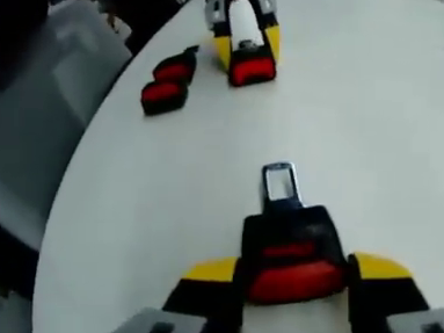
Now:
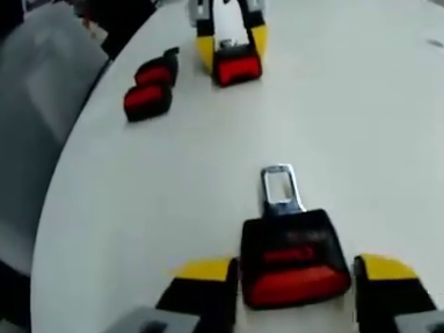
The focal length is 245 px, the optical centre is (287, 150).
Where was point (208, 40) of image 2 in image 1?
[225, 40]
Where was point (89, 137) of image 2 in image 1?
[107, 129]
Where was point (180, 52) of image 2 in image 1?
[199, 51]
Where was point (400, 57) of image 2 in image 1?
[417, 61]
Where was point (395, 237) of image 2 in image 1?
[394, 241]
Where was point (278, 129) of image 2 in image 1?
[288, 128]
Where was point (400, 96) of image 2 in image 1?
[413, 101]
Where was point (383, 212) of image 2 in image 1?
[383, 215]
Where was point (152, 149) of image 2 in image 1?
[166, 142]
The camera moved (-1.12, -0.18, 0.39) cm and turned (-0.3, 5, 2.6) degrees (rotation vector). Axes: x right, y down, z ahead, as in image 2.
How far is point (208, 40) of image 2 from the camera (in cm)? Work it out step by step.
In image 1: (225, 40)
Lens distortion: too large to triangulate
Depth ≈ 25.4 cm
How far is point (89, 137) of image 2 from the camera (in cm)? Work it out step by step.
In image 1: (107, 129)
Lens distortion: too large to triangulate
Depth ≈ 21.1 cm
